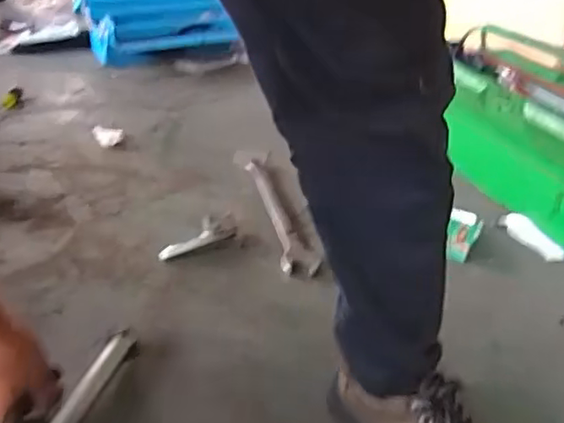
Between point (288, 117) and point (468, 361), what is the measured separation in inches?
20.08

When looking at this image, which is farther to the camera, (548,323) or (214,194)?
(214,194)

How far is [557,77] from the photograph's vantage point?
1186 millimetres

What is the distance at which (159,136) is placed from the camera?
55.14 inches

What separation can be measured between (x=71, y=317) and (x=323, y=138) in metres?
0.534

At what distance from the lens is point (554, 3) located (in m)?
1.493

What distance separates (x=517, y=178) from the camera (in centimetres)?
116.0

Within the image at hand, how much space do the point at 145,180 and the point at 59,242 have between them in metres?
0.277

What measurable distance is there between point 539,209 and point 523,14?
69.5cm

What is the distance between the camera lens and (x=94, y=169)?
1.226 meters

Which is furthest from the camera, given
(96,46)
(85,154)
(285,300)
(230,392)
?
(96,46)

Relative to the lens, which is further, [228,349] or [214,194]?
[214,194]

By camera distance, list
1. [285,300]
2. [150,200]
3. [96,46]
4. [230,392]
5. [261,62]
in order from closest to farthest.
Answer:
[261,62]
[230,392]
[285,300]
[150,200]
[96,46]

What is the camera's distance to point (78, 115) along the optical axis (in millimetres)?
1539

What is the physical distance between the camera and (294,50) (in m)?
0.486

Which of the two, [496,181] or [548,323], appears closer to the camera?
[548,323]

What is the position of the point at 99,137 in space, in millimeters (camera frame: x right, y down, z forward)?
(-427, -172, 1305)

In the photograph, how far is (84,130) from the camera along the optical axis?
1377 millimetres

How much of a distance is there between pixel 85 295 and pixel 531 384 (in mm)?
642

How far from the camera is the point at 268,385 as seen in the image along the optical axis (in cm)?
79.5

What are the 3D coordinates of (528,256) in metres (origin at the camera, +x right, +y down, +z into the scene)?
(0.430, 0.073, 1.111)

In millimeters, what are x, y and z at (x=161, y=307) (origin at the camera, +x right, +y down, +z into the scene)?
(-182, 141, 875)

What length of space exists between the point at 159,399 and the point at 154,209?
1.407 ft
